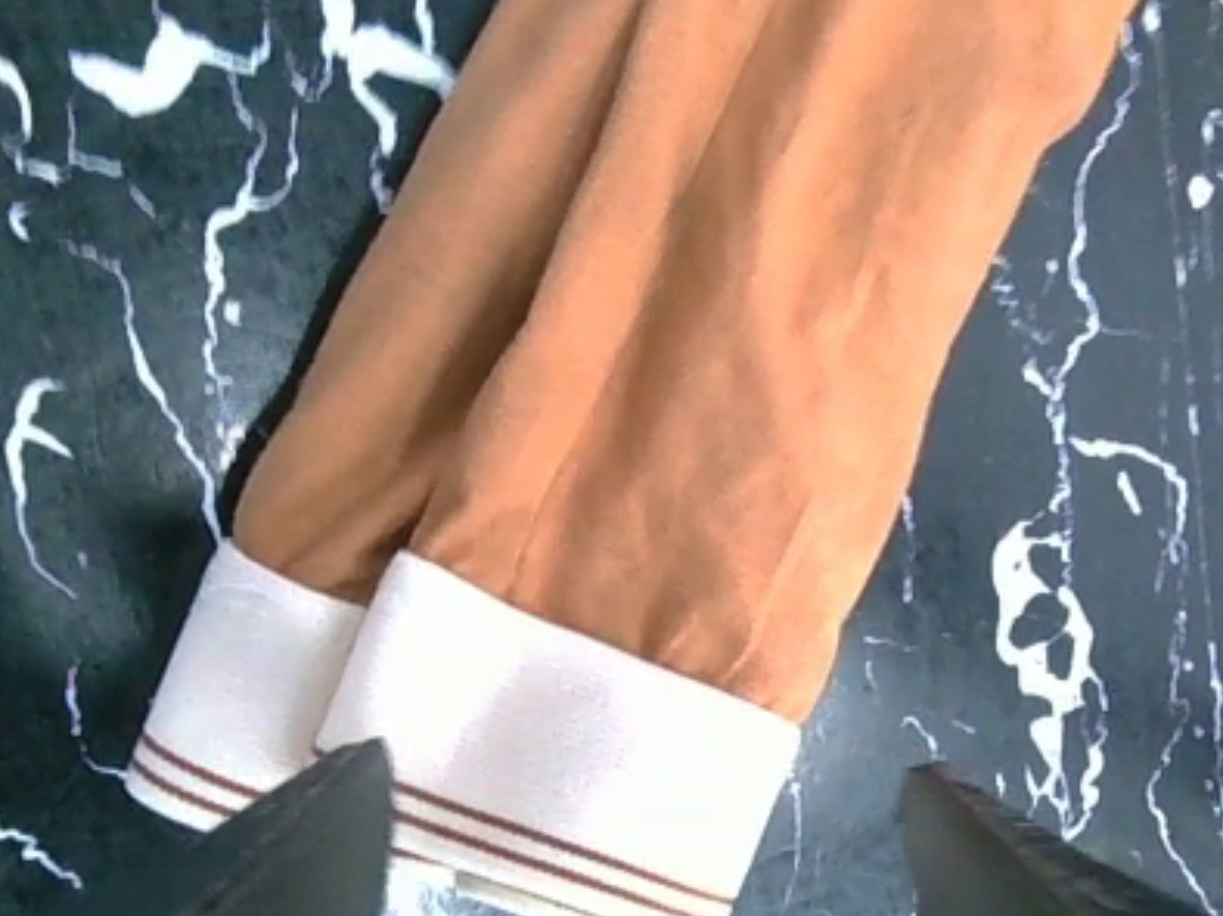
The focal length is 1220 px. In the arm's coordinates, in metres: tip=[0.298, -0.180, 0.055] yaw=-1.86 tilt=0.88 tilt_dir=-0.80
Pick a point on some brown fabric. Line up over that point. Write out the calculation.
Brown fabric: at (625, 371)
Where the gripper would land: (585, 748)
Offset right in the picture ~ 0.008 m
Offset up in the picture ~ 0.051 m
Picture right, in the arm's axes = (cos(yaw), sin(yaw)) = (cos(-1.86), sin(-1.86)) = (-0.285, -0.958)
Picture up, in the arm's axes = (-sin(yaw), cos(yaw)) = (0.958, -0.285)
Move = offset right * picture right + offset up * picture up = 0.008 * (-0.285, -0.958) + 0.051 * (0.958, -0.285) = (0.047, -0.022) m
New position = tip + move = (0.298, -0.180) + (0.047, -0.022) = (0.345, -0.202) m
Length of the move = sqrt(0.047**2 + (-0.022)**2) = 0.052 m
Lined up already (within 0.02 m)? 0.052 >= 0.02, so no
